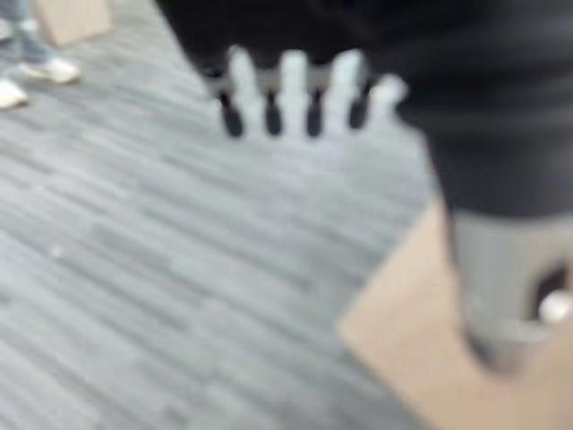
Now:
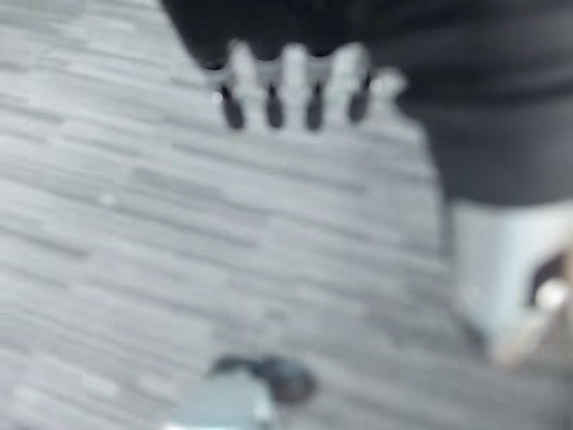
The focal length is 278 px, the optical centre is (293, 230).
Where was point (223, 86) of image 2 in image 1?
on the gripper
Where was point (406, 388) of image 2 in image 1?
out of view
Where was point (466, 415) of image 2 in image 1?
out of view
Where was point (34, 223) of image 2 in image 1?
out of view
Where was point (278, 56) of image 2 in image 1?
on the gripper
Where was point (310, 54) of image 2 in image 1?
on the gripper
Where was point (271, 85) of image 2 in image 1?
on the gripper
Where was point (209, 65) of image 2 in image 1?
on the gripper
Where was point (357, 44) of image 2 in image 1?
on the gripper
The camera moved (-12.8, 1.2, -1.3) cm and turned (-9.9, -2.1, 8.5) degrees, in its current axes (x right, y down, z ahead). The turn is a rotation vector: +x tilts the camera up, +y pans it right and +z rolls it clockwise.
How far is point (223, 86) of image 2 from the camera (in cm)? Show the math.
Match in image 1: it moves with the camera, so can't triangulate
Estimated depth ≈ 11.3 cm
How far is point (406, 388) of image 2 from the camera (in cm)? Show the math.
Match in image 1: out of view, so can't triangulate
Estimated depth ≈ 48.9 cm
